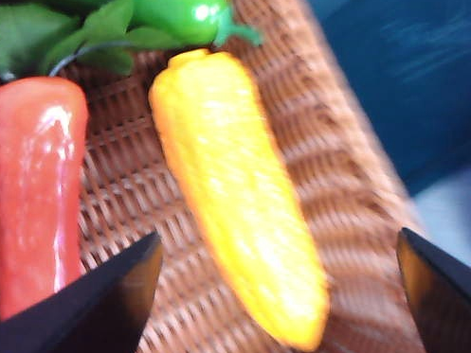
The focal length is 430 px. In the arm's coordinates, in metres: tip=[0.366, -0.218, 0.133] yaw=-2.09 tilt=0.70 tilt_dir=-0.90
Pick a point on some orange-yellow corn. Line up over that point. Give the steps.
Orange-yellow corn: pixel (241, 205)
Where the gripper would land: (242, 248)
Gap right in the image ≈ 0.000 m
Gap up in the image ≈ 0.017 m
Image right, in the arm's axes = (cos(yaw), sin(yaw)) = (cos(-2.09), sin(-2.09)) = (-0.496, -0.868)
Image up, in the arm's axes = (-sin(yaw), cos(yaw)) = (0.868, -0.496)
Move = gap right × image right + gap up × image up = 0.000 × (-0.496, -0.868) + 0.017 × (0.868, -0.496) = (0.015, -0.008) m
Target = tip + move = (0.366, -0.218) + (0.015, -0.008) = (0.381, -0.226) m
Distance to move = √(0.015² + (-0.008)²) = 0.017 m
Lined up already (within 0.02 m)? 0.017 < 0.02, so yes
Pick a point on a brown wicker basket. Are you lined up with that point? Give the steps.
Brown wicker basket: pixel (340, 167)
Where the gripper would land: (242, 248)
Gap right in the image ≈ 0.045 m
Gap up in the image ≈ 0.036 m
Image right, in the arm's axes = (cos(yaw), sin(yaw)) = (cos(-2.09), sin(-2.09)) = (-0.496, -0.868)
Image up, in the arm's axes = (-sin(yaw), cos(yaw)) = (0.868, -0.496)
Move = gap right × image right + gap up × image up = 0.045 × (-0.496, -0.868) + 0.036 × (0.868, -0.496) = (0.009, -0.057) m
Target = tip + move = (0.366, -0.218) + (0.009, -0.057) = (0.375, -0.275) m
Distance to move = √(0.009² + (-0.057)²) = 0.058 m
Lined up (within 0.02 m)? 0.058 ≥ 0.02, so no
